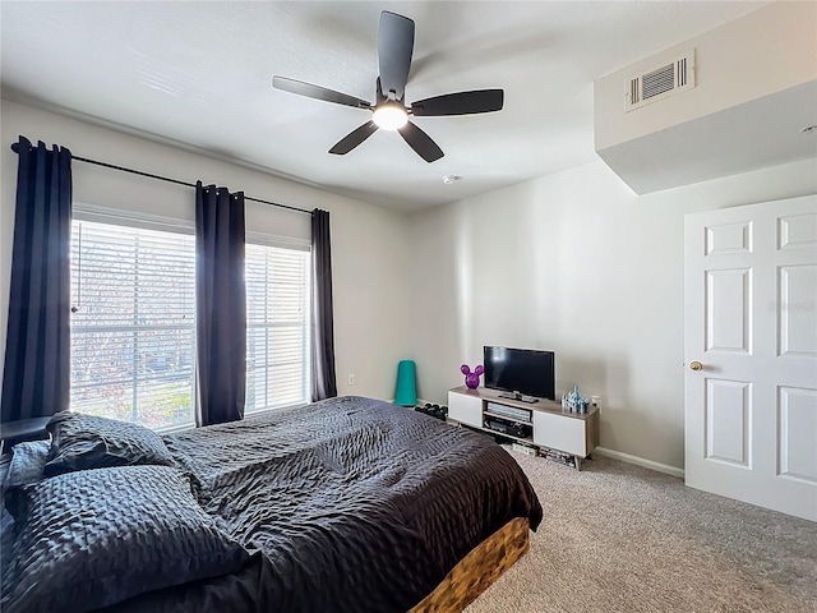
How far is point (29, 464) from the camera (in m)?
1.349
